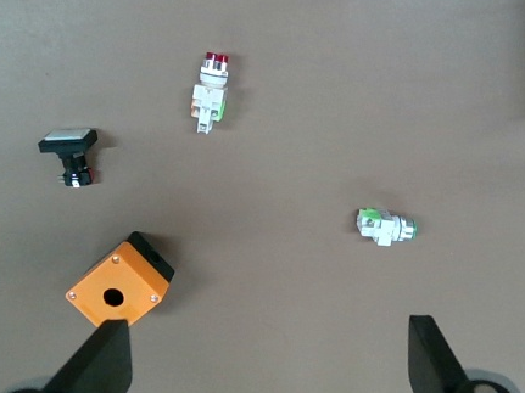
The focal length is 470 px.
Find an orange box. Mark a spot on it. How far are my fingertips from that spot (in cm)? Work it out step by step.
Where the fingertips would meet: at (272, 328), depth ≈ 16.4 cm
Orange box: at (123, 287), depth ≈ 48.9 cm
Ahead = object depth - fingertip depth = 48.9 - 16.4 = 32.5 cm
Right of the fingertips ≈ -17.5 cm
Down from the fingertips ≈ 8.1 cm
Distance = √(ahead² + right² + down²) = √(32.5² + (-17.5)² + 8.1²) = 37.8 cm
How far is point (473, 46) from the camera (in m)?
0.513
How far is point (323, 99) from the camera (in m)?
0.521
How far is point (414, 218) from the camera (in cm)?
55.6
